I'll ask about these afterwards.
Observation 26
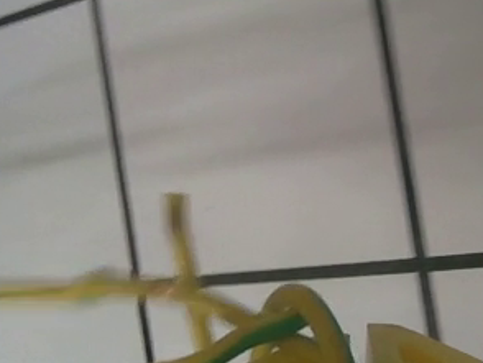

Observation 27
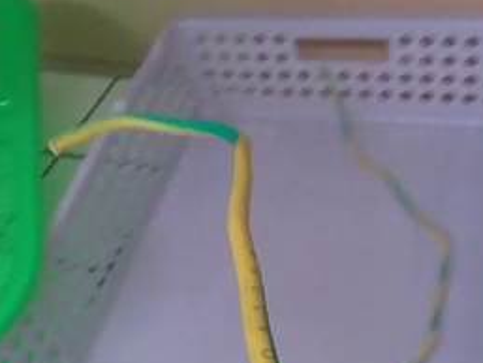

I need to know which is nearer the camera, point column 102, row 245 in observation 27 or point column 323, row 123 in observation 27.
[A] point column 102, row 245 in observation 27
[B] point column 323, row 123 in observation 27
[A] point column 102, row 245 in observation 27
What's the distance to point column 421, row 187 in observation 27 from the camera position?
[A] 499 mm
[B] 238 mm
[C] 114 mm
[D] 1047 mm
[A] 499 mm
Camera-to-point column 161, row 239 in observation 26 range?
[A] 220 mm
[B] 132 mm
[A] 220 mm
